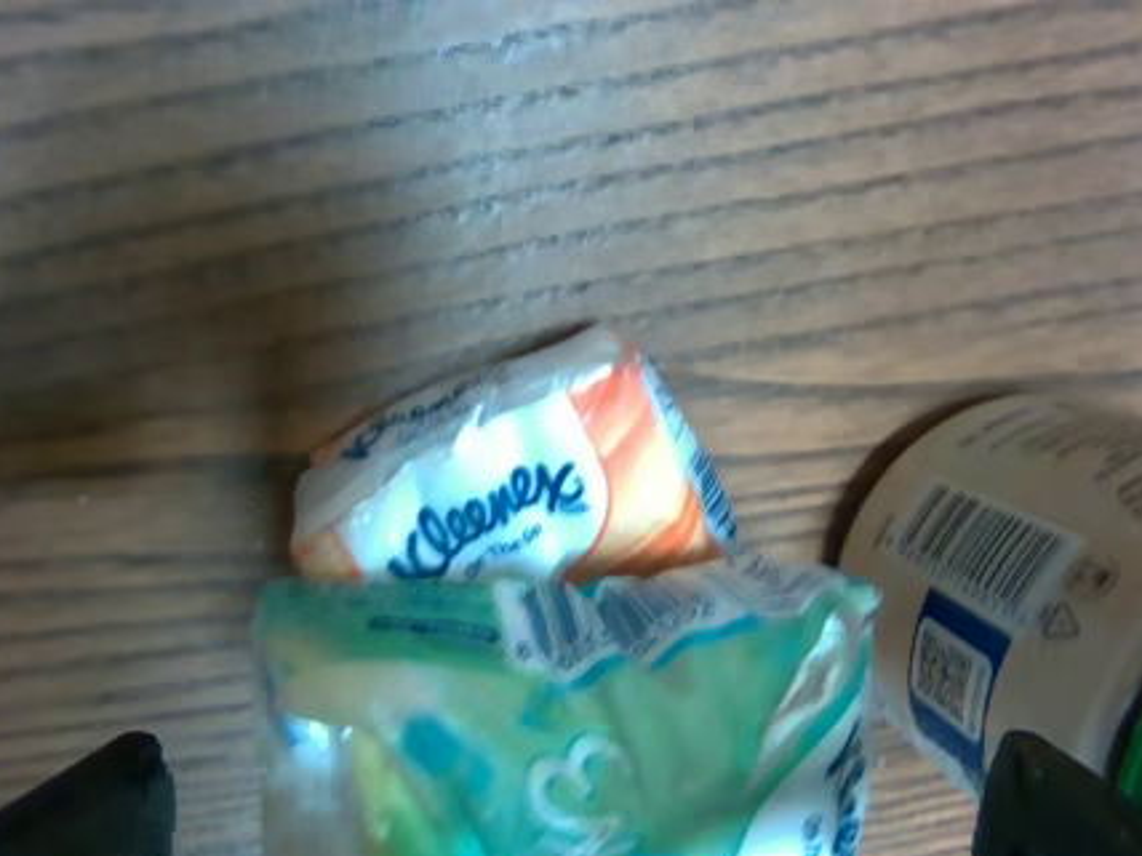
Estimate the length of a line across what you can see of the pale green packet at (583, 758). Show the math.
Actual size ~ 6.7 cm
Opposite edges: (272, 762), (862, 755)
Size in the image = sqrt((862 - 272)**2 + (762 - 755)**2) = 590 px
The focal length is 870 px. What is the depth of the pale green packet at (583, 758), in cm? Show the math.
Depth = focal length * actual size / size in the image = 870 * 6.7 / 590 = 9.9 cm
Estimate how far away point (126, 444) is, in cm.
12.5
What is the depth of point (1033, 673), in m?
0.108
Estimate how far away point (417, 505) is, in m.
0.110
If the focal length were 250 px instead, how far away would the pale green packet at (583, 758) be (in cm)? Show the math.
Depth = focal length * actual size / size in the image = 250 * 6.7 / 590 = 2.8 cm
